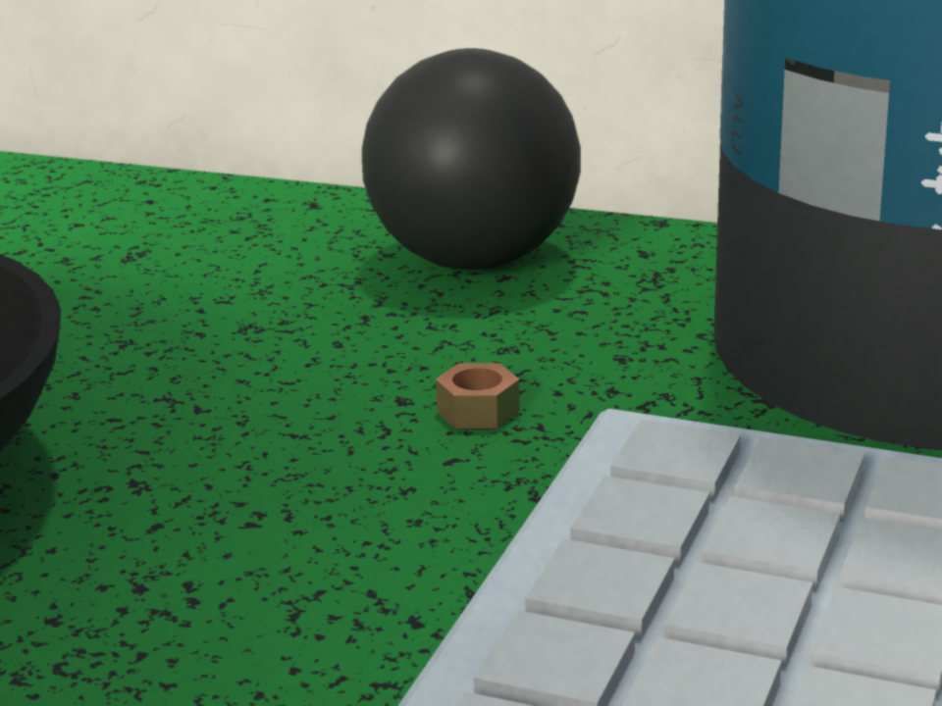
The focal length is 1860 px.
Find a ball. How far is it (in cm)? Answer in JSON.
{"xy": [471, 159], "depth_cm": 36.3}
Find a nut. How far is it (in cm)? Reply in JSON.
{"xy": [477, 396], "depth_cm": 32.3}
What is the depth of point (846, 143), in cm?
30.1
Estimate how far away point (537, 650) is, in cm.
23.5
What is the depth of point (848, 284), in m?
0.310
